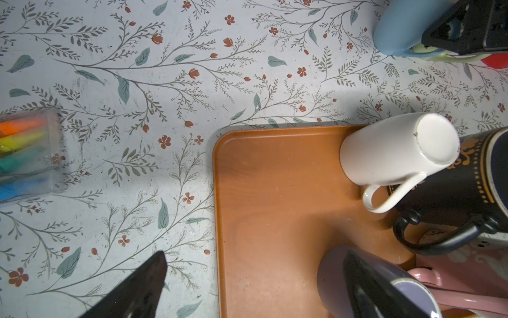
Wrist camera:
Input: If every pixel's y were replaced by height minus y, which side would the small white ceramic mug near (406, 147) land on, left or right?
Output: right
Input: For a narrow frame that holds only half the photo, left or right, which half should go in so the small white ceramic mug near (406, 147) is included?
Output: right
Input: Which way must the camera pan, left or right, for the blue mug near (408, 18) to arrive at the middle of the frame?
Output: right
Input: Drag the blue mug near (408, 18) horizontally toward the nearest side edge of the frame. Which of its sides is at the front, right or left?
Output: right
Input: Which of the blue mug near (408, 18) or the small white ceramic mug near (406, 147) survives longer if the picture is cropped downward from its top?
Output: the small white ceramic mug
